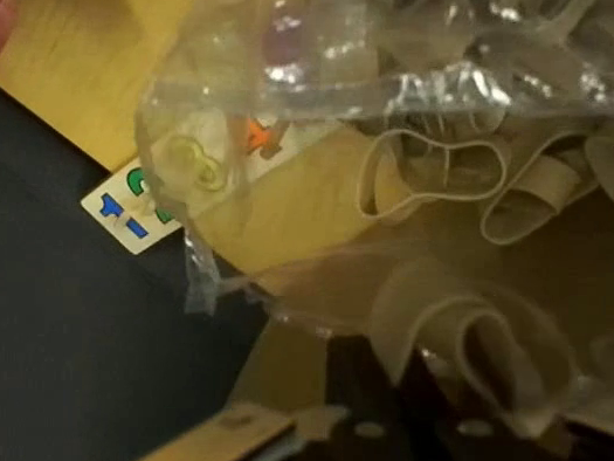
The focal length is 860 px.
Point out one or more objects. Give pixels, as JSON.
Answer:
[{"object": "single band", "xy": [423, 310]}]

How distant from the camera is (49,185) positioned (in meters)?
0.55

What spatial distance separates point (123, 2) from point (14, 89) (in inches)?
4.53

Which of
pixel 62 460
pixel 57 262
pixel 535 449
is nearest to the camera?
pixel 535 449

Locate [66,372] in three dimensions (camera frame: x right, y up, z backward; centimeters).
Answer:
(-14.9, -8.8, -51.4)

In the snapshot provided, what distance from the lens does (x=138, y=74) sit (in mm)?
498

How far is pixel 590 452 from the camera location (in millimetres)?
125

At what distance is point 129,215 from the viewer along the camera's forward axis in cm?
55.5

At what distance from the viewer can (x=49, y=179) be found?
0.55m

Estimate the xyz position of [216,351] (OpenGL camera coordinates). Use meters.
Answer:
(-0.063, -0.084, -0.586)

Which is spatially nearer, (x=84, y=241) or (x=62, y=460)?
(x=62, y=460)

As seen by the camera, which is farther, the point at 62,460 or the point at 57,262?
the point at 57,262

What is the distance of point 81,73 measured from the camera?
51.3 cm

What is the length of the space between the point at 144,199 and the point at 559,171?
319mm

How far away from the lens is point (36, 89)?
0.53 metres

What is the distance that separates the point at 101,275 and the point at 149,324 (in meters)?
0.05

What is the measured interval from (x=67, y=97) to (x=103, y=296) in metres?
0.13

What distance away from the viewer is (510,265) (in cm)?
29.7
